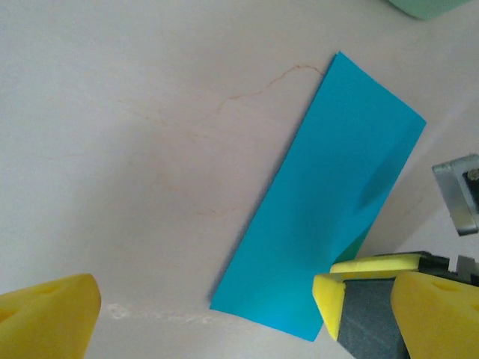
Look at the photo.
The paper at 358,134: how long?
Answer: About 20 centimetres.
